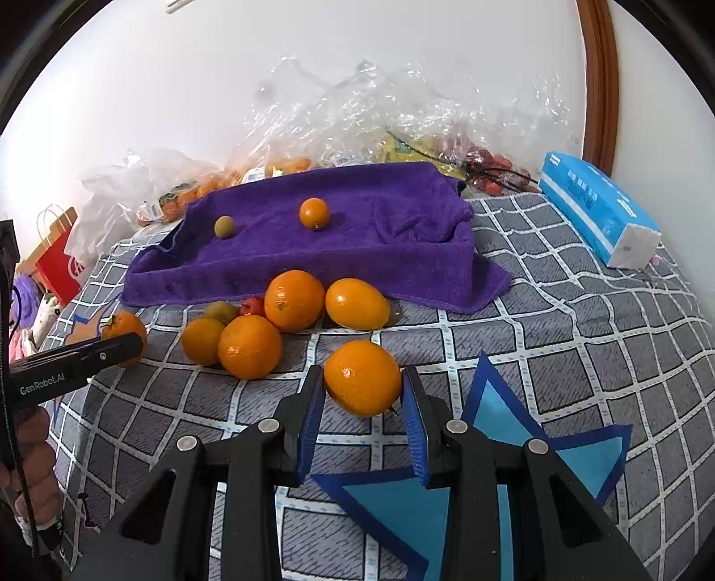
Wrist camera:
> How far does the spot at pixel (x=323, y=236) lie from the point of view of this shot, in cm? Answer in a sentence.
The spot at pixel (x=323, y=236) appears at a camera distance of 26.3 centimeters.
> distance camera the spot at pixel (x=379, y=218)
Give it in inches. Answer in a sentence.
From where the picture was taken, the spot at pixel (x=379, y=218) is about 10.5 inches away.
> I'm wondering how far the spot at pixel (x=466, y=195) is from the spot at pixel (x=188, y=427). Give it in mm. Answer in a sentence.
A string stretched from the spot at pixel (x=188, y=427) to the spot at pixel (x=466, y=195) would measure 365 millimeters.
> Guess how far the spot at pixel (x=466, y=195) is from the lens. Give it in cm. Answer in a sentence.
In this image, the depth of the spot at pixel (x=466, y=195) is roughly 31.0 centimeters.
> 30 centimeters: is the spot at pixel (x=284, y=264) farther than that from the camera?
No
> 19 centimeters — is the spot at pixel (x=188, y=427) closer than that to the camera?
Yes
